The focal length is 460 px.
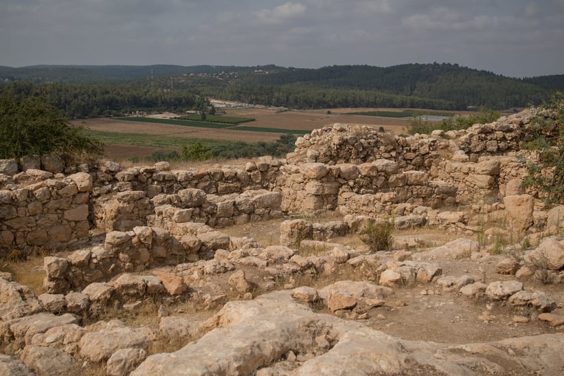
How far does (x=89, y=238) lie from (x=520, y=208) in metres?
9.83

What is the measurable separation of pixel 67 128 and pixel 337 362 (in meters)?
13.7

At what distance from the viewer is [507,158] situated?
14.9 metres

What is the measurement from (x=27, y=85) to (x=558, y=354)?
5010cm

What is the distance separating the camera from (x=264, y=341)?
14.4ft

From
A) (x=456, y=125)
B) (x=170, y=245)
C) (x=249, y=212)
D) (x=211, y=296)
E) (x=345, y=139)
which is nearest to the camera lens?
(x=211, y=296)

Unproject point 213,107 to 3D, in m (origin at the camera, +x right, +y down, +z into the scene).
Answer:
(-10.48, -12.23, 69.41)

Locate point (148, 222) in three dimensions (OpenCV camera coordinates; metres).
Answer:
(-3.30, 0.84, 11.35)

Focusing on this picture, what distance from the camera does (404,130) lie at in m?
29.2

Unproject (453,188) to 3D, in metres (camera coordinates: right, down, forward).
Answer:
(5.24, -0.01, 14.42)

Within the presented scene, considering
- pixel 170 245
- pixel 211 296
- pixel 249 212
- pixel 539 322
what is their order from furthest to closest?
pixel 249 212 → pixel 170 245 → pixel 211 296 → pixel 539 322

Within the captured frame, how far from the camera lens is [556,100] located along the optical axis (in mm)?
13230

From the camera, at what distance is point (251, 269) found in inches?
293

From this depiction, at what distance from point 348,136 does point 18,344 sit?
11979 mm

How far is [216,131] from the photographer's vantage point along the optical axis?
50800 millimetres

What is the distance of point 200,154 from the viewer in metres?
24.6

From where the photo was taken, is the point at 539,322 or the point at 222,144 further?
the point at 222,144

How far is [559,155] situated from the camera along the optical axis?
12.1 metres

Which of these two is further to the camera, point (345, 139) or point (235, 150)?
point (235, 150)

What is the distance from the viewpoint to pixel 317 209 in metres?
13.3

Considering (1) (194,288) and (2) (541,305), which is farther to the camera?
(1) (194,288)

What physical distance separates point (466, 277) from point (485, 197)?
857 cm

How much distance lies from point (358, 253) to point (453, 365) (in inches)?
163
